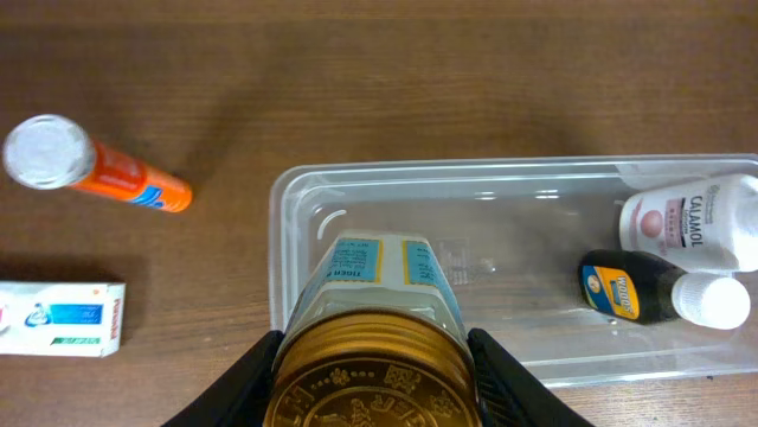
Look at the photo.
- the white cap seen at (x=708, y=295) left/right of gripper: Right.
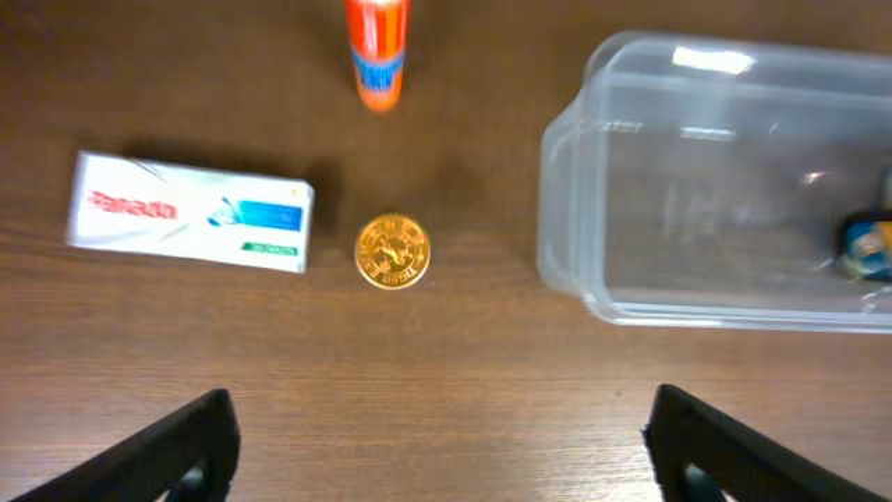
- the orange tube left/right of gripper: Left.
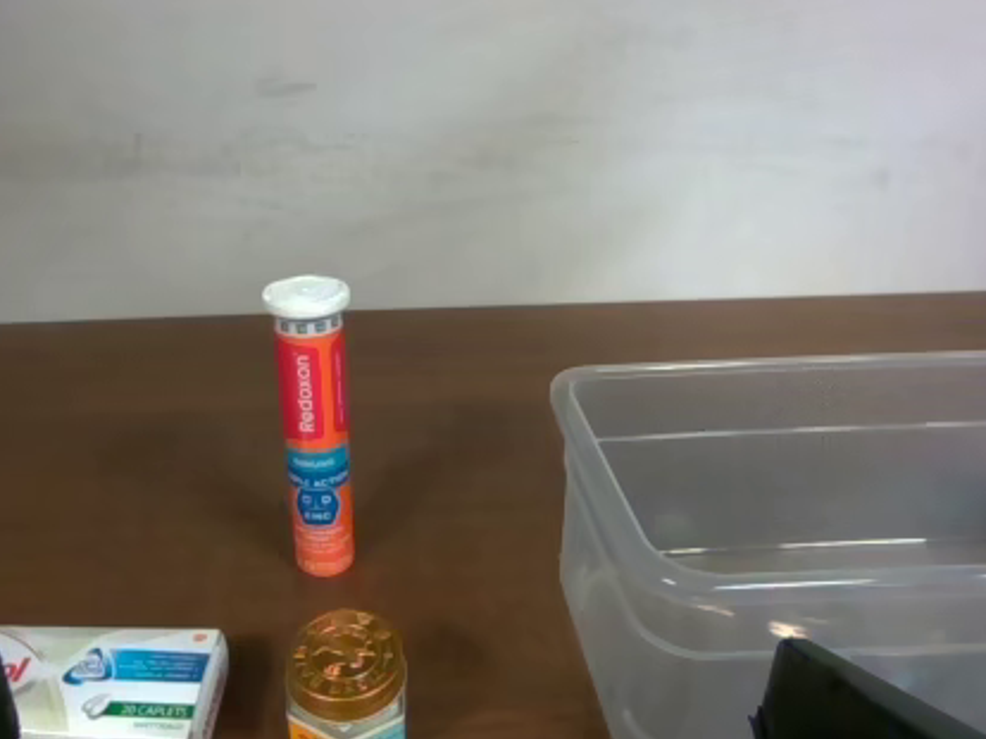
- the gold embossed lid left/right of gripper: Left.
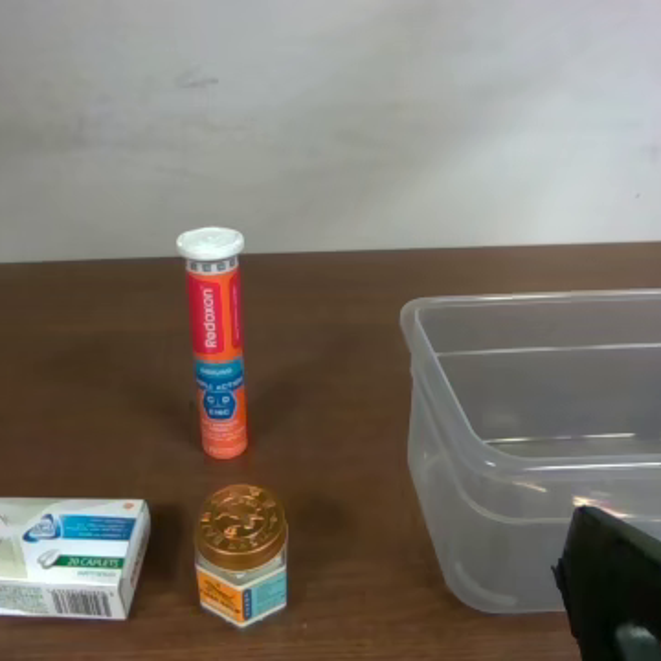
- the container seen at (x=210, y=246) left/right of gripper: Left.
